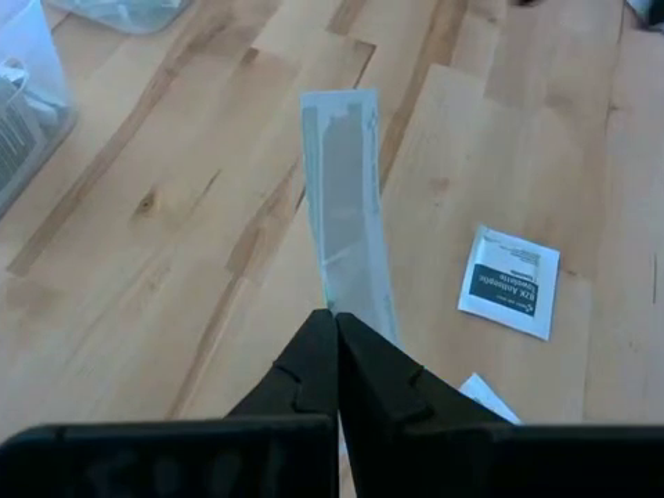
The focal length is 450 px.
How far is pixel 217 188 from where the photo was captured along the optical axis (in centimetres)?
26.8

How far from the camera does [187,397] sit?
20.9cm

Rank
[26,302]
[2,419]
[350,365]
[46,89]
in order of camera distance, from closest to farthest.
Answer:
[350,365]
[2,419]
[26,302]
[46,89]

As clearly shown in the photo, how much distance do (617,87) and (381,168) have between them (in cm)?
20.7

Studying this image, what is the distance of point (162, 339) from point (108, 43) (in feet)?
0.775

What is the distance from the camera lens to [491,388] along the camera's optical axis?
229mm

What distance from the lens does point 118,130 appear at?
28.2 cm

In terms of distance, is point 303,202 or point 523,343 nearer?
point 523,343

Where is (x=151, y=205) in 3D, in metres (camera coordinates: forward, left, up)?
(0.257, 0.107, 0.026)

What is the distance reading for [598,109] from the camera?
339 mm

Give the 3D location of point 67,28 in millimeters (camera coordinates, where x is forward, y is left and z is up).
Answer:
(324, 201, 168)

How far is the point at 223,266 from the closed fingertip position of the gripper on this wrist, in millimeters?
148

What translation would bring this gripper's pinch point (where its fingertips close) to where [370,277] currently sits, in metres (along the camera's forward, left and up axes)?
(0.014, -0.008, 0.012)

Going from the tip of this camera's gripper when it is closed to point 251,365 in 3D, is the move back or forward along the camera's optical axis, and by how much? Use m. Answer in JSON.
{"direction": "forward", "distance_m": 0.110}

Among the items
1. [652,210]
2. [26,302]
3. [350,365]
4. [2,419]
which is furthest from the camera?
[652,210]

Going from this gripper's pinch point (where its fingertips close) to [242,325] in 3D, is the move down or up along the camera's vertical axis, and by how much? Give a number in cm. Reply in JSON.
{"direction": "down", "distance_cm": 2.0}

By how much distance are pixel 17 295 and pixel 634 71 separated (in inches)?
17.92

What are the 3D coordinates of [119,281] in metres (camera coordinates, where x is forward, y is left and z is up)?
(0.233, 0.115, -0.017)

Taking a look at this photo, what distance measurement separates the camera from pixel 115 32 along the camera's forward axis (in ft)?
1.070

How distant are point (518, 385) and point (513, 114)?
0.636 ft

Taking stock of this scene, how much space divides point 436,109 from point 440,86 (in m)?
0.025

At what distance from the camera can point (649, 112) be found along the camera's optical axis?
344mm

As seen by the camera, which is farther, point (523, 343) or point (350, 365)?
point (523, 343)

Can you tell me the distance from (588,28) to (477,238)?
0.810ft

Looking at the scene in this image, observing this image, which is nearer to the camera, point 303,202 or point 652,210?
point 303,202

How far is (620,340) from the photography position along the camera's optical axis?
0.250m

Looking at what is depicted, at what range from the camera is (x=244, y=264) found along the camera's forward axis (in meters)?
0.246
